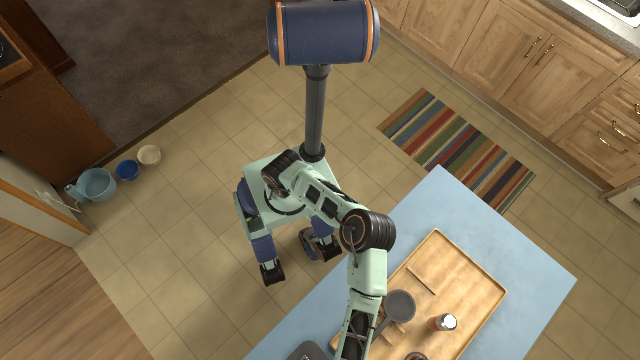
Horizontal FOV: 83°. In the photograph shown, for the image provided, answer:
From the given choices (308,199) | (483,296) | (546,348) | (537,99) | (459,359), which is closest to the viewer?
(308,199)

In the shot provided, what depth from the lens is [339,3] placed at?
0.67 m

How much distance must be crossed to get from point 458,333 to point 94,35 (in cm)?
299.4

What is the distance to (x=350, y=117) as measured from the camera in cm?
247.5

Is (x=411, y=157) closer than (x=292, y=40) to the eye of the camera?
No

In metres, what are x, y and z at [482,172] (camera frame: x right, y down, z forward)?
(1.040, -0.048, 2.344)

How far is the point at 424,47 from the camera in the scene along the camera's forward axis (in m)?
2.56

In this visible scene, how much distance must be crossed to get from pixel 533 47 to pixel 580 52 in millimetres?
228

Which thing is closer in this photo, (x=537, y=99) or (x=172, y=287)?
(x=172, y=287)

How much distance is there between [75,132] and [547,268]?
7.558 feet

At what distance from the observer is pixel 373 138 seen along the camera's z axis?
7.923 feet

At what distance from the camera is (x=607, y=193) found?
223.6 centimetres

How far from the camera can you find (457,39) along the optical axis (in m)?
2.32

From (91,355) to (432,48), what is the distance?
2.69m

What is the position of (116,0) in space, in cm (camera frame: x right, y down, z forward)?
(-156.7, -138.2, 282.0)

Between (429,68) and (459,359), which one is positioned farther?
(429,68)

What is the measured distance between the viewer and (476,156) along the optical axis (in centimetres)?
239.1

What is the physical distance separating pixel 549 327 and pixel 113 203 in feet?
8.34

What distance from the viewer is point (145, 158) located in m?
2.27

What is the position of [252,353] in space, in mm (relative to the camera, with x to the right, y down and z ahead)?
(-200, 513, 1083)

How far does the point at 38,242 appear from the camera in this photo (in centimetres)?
203.4

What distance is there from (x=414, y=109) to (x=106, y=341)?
2.27 metres

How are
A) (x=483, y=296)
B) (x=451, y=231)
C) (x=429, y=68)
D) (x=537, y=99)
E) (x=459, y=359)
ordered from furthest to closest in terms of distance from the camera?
(x=429, y=68)
(x=537, y=99)
(x=451, y=231)
(x=483, y=296)
(x=459, y=359)
